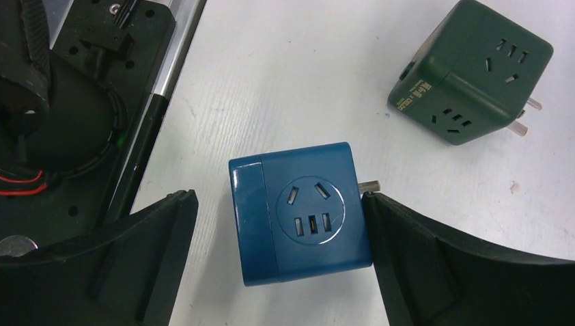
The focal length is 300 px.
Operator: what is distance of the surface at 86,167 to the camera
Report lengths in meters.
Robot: 0.18 m
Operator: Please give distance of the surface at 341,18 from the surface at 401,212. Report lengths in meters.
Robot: 0.16 m
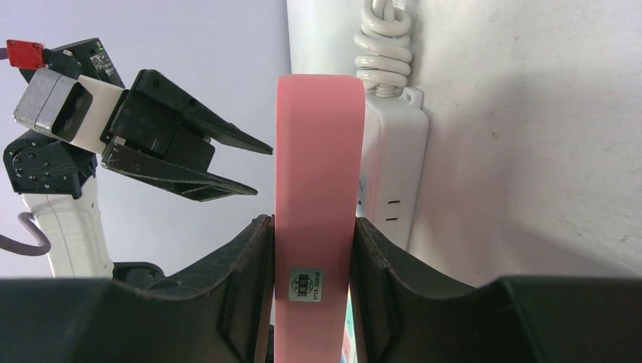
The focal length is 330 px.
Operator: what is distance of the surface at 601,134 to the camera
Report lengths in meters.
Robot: 0.09 m
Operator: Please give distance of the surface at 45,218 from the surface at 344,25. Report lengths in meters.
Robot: 0.40 m
